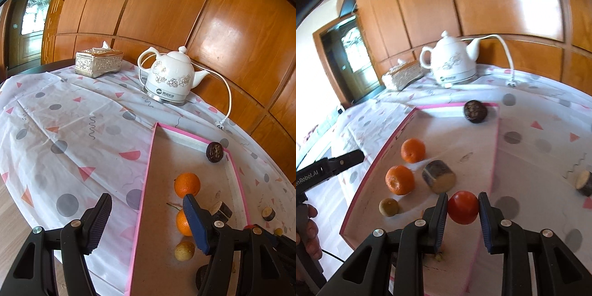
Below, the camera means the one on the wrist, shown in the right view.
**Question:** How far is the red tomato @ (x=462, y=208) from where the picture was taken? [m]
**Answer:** 0.102

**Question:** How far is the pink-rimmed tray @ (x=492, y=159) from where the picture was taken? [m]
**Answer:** 0.201

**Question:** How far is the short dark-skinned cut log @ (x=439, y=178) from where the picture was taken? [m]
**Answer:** 0.156

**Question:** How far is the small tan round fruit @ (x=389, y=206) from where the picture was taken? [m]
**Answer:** 0.154

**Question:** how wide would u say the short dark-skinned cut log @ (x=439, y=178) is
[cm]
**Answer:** 4.3

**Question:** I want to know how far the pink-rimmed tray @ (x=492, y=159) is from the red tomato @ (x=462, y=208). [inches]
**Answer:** 4.5

